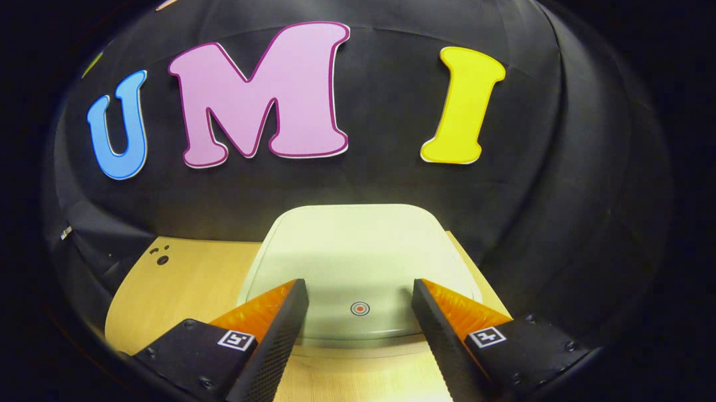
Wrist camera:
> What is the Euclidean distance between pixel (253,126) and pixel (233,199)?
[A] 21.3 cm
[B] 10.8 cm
A
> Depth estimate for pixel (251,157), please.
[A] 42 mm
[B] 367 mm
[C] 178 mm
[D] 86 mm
B
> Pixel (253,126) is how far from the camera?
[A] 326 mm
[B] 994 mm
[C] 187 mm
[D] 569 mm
A
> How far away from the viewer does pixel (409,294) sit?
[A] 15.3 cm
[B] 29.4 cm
A
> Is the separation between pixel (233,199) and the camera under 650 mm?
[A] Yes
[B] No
A
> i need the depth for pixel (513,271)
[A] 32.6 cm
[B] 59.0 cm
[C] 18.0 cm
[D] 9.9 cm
B
